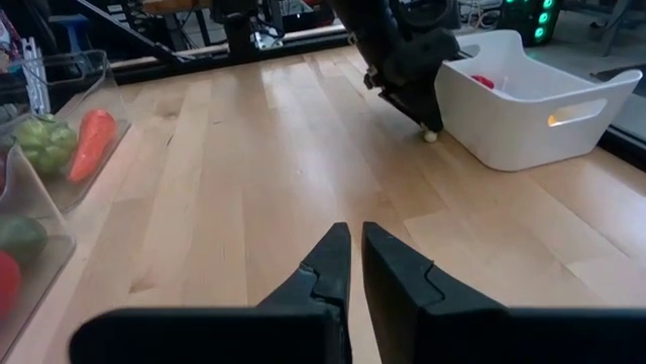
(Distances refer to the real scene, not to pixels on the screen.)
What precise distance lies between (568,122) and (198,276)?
356mm

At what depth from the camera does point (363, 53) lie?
35.2cm

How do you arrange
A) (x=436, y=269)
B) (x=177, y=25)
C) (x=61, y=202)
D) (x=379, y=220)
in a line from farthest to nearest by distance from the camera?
(x=177, y=25), (x=61, y=202), (x=379, y=220), (x=436, y=269)

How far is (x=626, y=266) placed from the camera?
238 mm

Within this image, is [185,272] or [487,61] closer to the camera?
[185,272]

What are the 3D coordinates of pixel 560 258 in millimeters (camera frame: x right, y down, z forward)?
(180, 56, 247)

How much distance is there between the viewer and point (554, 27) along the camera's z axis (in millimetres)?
3323

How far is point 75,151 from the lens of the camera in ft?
1.30

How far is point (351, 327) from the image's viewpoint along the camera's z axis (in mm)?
222

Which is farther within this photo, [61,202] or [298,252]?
[61,202]

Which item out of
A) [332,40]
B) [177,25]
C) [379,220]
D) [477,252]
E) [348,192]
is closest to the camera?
[477,252]

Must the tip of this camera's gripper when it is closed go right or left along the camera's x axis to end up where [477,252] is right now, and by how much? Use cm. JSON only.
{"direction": "right", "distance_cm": 11.2}

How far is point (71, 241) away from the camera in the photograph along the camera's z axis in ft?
1.02

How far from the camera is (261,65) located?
0.68 meters

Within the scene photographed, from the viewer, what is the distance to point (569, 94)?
28.1 cm

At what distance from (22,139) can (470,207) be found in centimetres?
46.7

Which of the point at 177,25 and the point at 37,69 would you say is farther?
the point at 177,25

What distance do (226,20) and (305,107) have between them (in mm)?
306

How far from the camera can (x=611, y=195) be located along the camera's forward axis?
29.3 cm

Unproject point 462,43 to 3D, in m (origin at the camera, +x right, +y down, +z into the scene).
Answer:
(0.189, -0.188, 0.444)

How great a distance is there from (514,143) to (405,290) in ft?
0.98

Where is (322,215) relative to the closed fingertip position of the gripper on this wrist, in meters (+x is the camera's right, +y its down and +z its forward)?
(-0.011, 0.012, 0.199)

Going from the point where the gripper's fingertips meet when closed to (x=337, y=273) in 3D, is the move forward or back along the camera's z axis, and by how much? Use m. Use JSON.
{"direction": "back", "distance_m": 0.038}

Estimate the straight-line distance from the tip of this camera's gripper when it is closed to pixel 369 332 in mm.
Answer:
136

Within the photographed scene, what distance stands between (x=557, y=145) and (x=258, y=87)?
1.474 feet

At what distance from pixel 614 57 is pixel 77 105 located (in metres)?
3.60

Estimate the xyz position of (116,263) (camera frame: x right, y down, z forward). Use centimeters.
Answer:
(-17.9, 6.9, 28.6)
